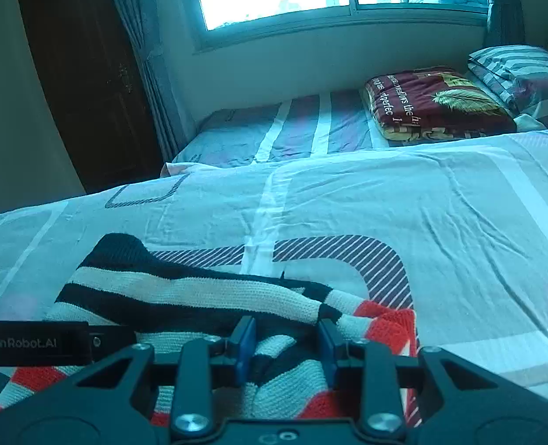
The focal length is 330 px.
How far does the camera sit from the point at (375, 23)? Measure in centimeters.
Around 139 centimetres
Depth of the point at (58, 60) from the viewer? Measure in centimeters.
Around 168 centimetres
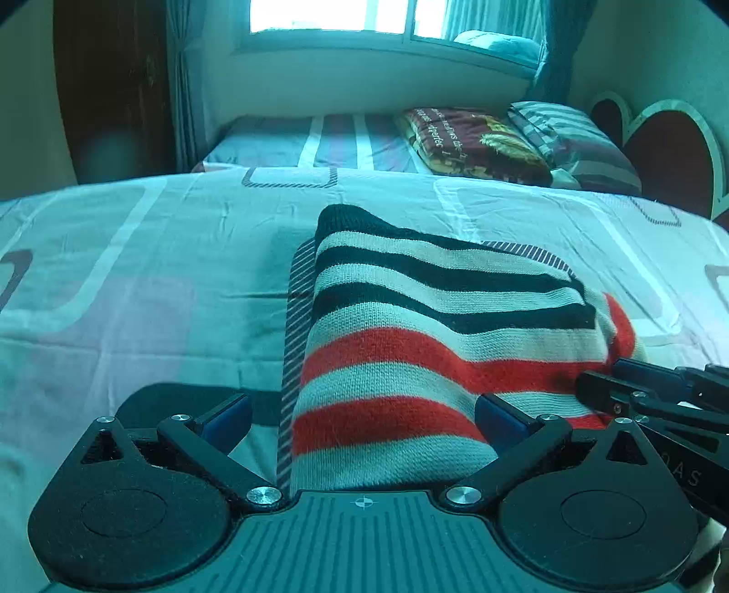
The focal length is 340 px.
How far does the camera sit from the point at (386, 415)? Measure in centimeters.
Around 12 centimetres
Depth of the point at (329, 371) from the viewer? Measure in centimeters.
Around 15 centimetres
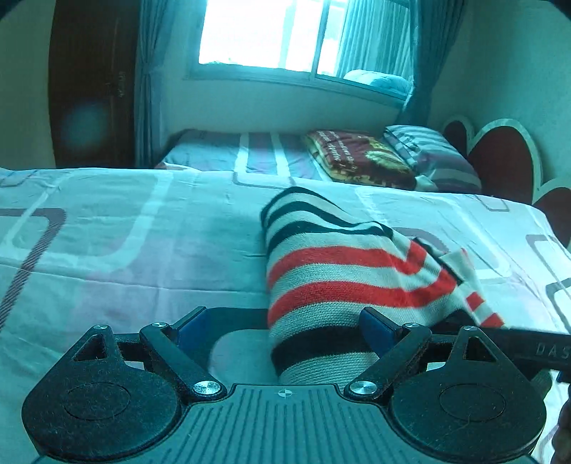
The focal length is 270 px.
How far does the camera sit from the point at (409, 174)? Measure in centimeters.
Around 126 centimetres
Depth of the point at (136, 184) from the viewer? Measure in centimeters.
Around 40 centimetres
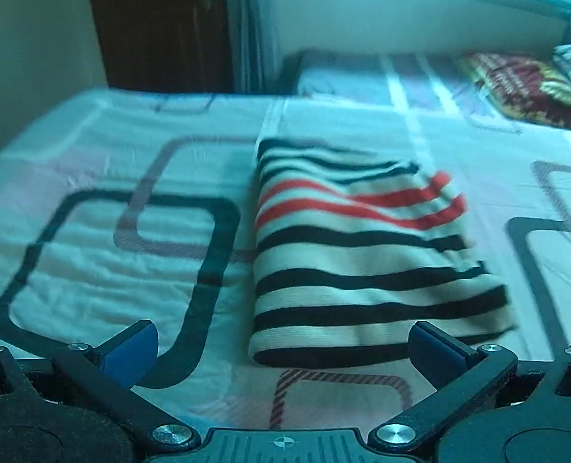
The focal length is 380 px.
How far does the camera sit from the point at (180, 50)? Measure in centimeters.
Around 198 centimetres
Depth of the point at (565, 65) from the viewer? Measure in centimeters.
Around 142 centimetres
